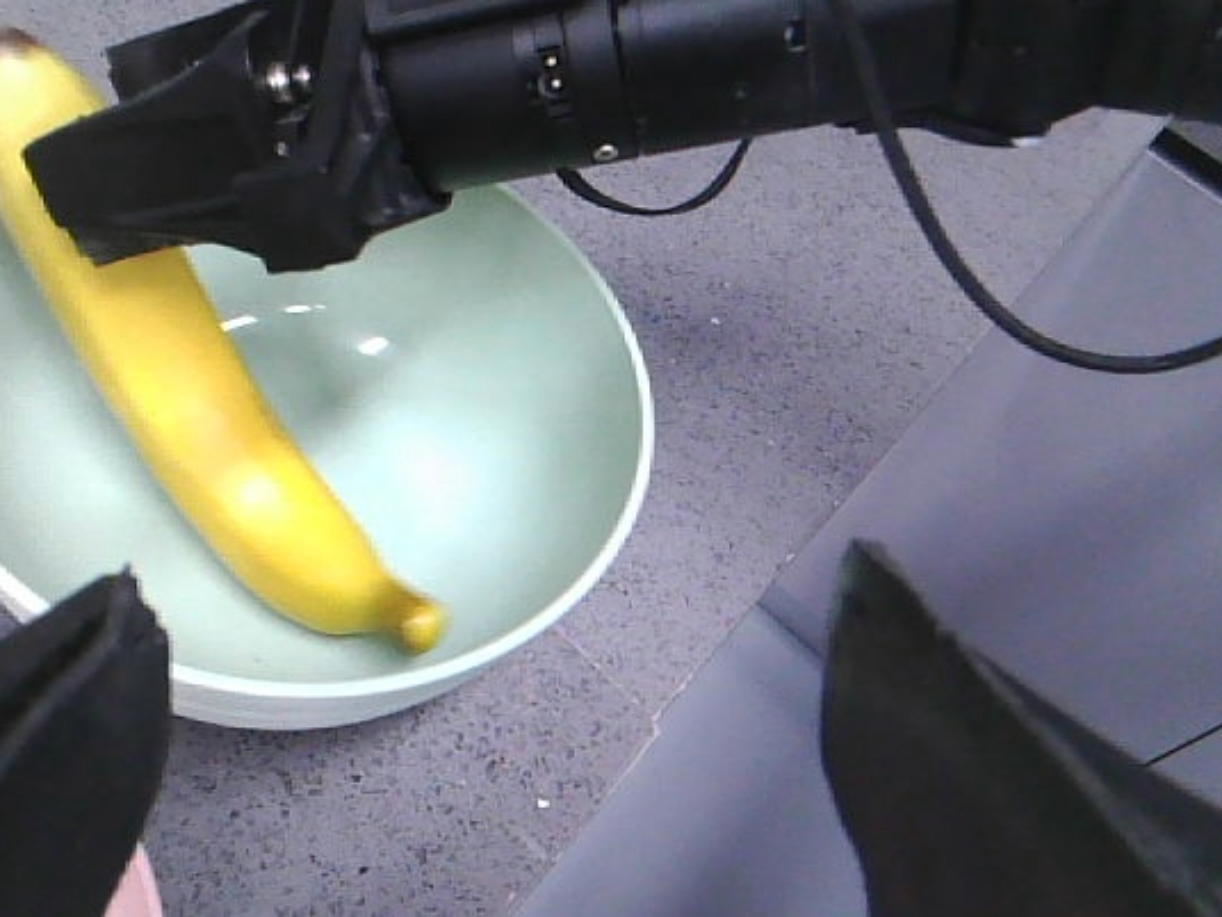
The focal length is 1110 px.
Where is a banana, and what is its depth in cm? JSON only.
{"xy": [140, 318], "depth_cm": 30.0}
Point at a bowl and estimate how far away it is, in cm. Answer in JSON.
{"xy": [459, 375], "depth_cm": 38.2}
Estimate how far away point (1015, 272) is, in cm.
57.5
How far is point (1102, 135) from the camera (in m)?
0.68
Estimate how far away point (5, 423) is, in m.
0.32
